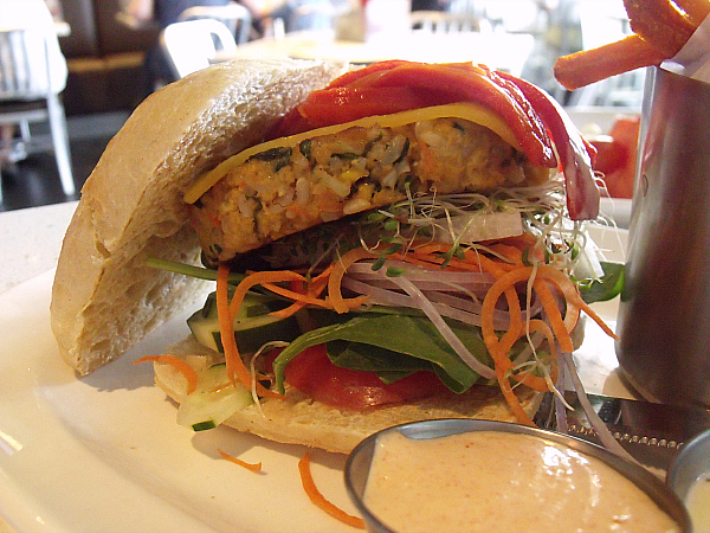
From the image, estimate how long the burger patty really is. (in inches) around 3.9 in
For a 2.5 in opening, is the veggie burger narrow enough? no
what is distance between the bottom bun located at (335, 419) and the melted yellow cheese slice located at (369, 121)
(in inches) around 3.2 in
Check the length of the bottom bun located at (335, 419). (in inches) around 4.1 in
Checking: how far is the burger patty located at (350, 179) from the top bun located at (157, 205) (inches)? around 2.2 in
